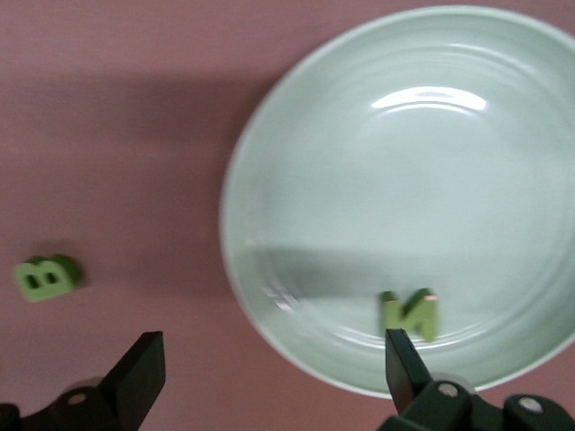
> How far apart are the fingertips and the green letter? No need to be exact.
9 centimeters
